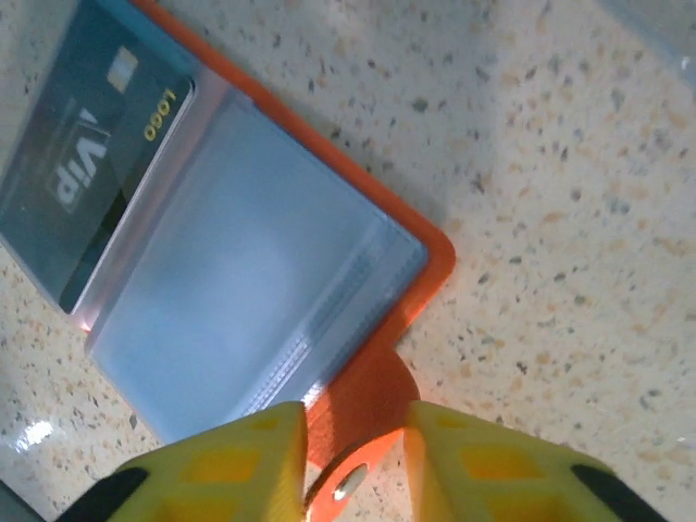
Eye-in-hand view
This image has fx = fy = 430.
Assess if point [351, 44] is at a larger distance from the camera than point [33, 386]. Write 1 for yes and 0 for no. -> 0
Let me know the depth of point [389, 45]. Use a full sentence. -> Point [389, 45] sits 4.2 inches from the camera.
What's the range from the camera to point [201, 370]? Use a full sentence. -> The depth of point [201, 370] is 4.7 inches.
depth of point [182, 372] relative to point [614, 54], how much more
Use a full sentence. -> Relative to point [614, 54], point [182, 372] is further back by 1.3 inches.
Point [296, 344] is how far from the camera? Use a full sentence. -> From the lens, point [296, 344] is about 4.2 inches away.
